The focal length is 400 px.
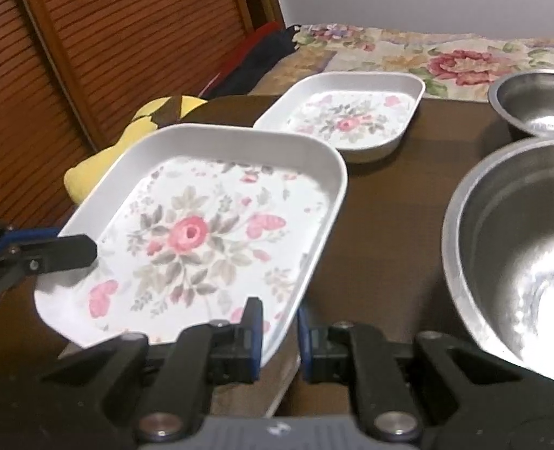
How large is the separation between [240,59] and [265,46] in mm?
122

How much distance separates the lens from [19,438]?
0.154 ft

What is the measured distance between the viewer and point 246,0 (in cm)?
123.7

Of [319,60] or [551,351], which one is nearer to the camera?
[551,351]

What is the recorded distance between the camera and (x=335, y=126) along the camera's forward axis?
0.36 meters

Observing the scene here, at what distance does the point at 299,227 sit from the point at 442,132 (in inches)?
8.04

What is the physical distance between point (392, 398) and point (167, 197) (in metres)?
0.17

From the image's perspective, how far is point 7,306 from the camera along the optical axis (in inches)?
12.04

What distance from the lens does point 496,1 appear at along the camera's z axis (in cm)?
156.0

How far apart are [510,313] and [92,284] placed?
21.6cm

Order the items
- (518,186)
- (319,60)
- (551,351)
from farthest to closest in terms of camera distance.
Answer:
(319,60)
(518,186)
(551,351)

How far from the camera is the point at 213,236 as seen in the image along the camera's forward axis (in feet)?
0.62

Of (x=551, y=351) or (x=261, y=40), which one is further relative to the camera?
(x=261, y=40)

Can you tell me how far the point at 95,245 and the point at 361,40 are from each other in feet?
4.38

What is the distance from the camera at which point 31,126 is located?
75.4 centimetres

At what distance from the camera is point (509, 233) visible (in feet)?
0.62

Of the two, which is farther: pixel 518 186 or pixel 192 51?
pixel 192 51

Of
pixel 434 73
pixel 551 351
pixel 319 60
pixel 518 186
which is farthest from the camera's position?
pixel 319 60

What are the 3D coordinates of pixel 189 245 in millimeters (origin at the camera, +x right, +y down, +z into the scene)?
(-42, 10, 188)

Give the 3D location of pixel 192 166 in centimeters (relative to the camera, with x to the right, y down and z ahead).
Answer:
(-4.8, -3.3, 22.0)

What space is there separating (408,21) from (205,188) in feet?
7.03

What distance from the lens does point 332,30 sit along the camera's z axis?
53.73 inches

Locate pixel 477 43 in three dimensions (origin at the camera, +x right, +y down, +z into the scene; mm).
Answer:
(674, -609, 1123)
